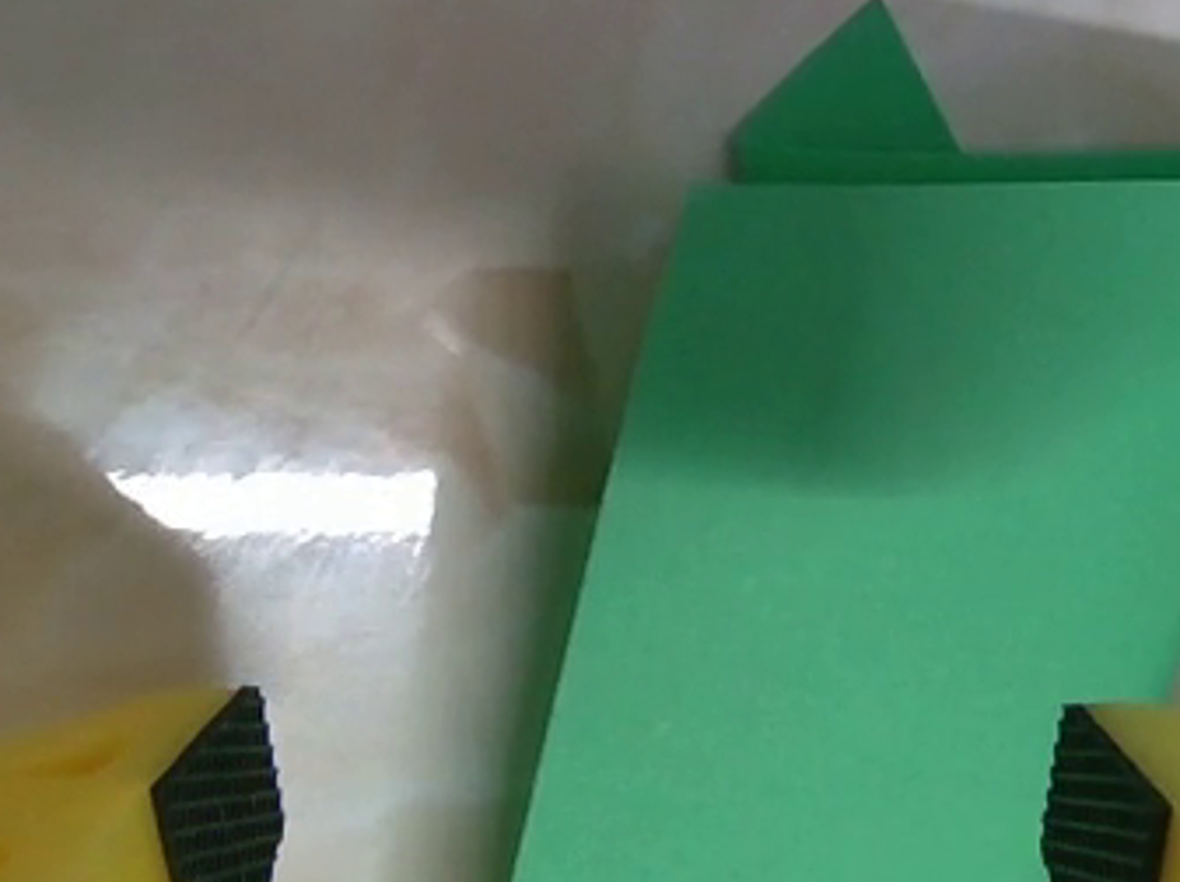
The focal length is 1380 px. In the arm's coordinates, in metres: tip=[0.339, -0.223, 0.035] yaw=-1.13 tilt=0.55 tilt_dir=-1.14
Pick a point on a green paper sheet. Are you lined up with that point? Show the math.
Green paper sheet: at (961, 397)
Going straight down, the gripper lands at: (529, 593)
Gap right in the picture ≈ 0.039 m
Gap up in the picture ≈ 0.008 m
Picture right, in the arm's axes = (cos(yaw), sin(yaw)) = (cos(-1.13), sin(-1.13)) = (0.427, -0.904)
Picture up, in the arm's axes = (-sin(yaw), cos(yaw)) = (0.904, 0.427)
Move = gap right × picture right + gap up × picture up = 0.039 × (0.427, -0.904) + 0.008 × (0.904, 0.427) = (0.024, -0.032) m
New position = tip + move = (0.339, -0.223) + (0.024, -0.032) = (0.363, -0.255) m
Length of the move = √(0.024² + (-0.032)²) = 0.040 m
Lined up (within 0.02 m)? 0.040 ≥ 0.02, so no
